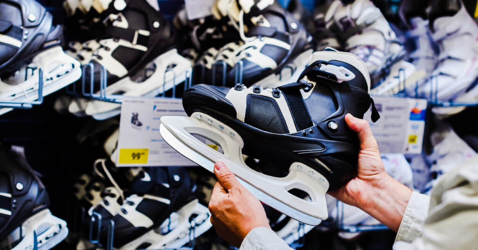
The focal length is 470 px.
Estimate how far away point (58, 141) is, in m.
1.07
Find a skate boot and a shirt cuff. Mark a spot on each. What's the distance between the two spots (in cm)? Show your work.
Skate boot: at (282, 131), depth ~ 70.5 cm
Shirt cuff: at (413, 218), depth ~ 72.7 cm
Offset across the image ~ 24.4 cm
Depth offset = 72.7 - 70.5 = 2.2 cm
Distance = sqrt(offset across the image**2 + depth offset**2) = sqrt(24.4**2 + 2.2**2) = 24.5 cm
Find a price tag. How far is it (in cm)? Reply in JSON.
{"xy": [147, 133], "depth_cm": 82.7}
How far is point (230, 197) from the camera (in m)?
0.65
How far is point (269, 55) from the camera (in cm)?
88.2
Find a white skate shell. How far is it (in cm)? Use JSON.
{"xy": [242, 172], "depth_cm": 70.8}
